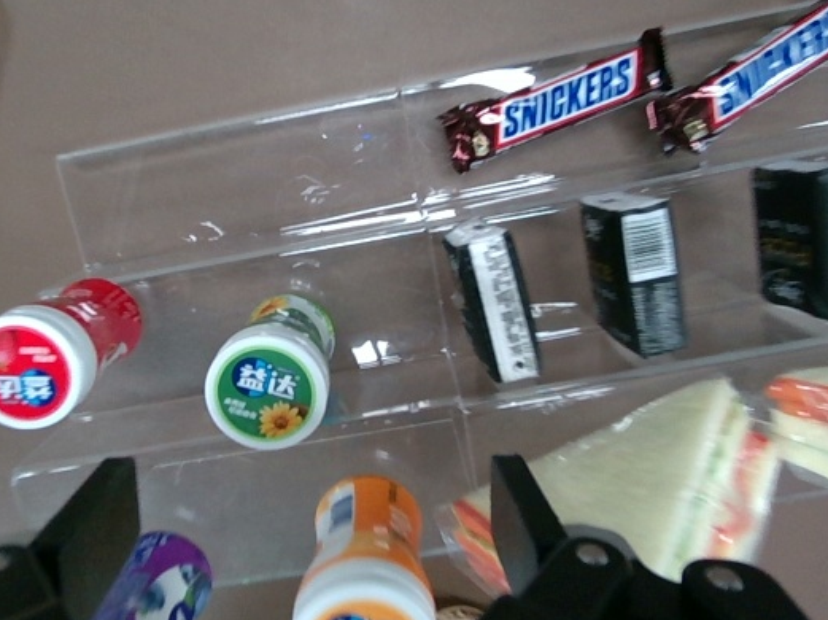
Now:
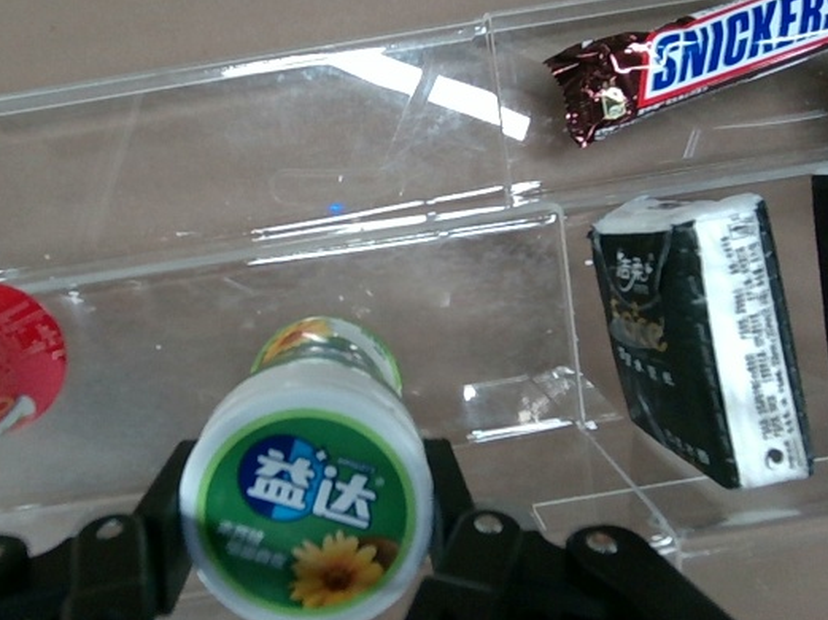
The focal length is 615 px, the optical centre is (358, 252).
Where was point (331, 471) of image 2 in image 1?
[274, 373]
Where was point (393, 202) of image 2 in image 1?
[341, 213]
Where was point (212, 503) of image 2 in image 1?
[220, 390]
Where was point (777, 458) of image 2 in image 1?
[521, 366]
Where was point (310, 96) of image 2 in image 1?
[283, 143]
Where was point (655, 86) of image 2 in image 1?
[505, 135]
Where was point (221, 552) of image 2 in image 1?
[226, 412]
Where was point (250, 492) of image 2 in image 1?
[238, 384]
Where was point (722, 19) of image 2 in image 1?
[547, 90]
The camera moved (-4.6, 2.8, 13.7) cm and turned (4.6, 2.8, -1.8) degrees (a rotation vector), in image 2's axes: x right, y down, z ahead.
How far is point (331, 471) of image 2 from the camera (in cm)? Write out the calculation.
In image 1: (274, 373)
Lens distortion: small
Corrected for the turn = (274, 373) rotated by (-4.6, -2.8, 1.8) degrees = (237, 423)
Shift in x = 237 − 331 = -94 px
Pixels from centre = 237 − 358 = -121 px
Depth = (focal length × move right − pixels from centre × move ahead) ÷ shift = (615 × (-4.6) − (-121) × 13.7) ÷ (-94) = (-2829 − (-1657.7)) ÷ (-94) = -1171.3 ÷ (-94) = 12.5 cm
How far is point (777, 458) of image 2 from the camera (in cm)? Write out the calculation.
In image 1: (521, 366)
Lens distortion: small
Corrected for the turn = (521, 366) rotated by (-4.6, -2.8, 1.8) degrees = (487, 421)
Shift in x = 487 − 777 = -290 px
Pixels from centre = 487 − 358 = 129 px
Depth = (focal length × move right − pixels from centre × move ahead) ÷ shift = (615 × (-4.6) − 129 × 13.7) ÷ (-290) = (-2829 − 1767.3) ÷ (-290) = -4596.3 ÷ (-290) = 15.8 cm
